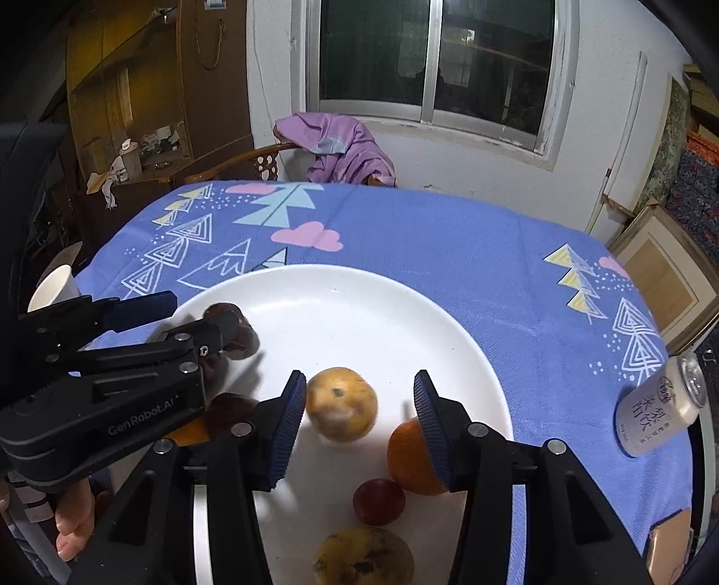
What is the distance between the camera and point (306, 81)? Report lengths in inches. Round it. Return JSON.
=> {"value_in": 37}
What is the depth value of point (230, 340)? Report lengths in inches. Round it. Return JSON.
=> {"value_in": 7}
Tell me how far into the scene point (281, 373) sits, measured from the camera. Report lengths in inches. Round it. Return JSON.
=> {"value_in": 7}
Is point (383, 111) at less than 20 in from the camera? Return JSON.
=> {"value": false}
Less than 60 in between the lens and point (420, 186)? Return JSON.
=> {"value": true}
Measure the straight-line distance from point (230, 340) to point (336, 285). Report lengths in inches. Round it. Return JSON.
=> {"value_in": 4}
What depth does the camera see point (336, 285) at? Report lengths in inches. Round it. Return JSON.
=> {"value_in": 9}
I'd like the distance from the camera to point (269, 429). Report lengths in inches. Round it. Return JSON.
=> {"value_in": 3}
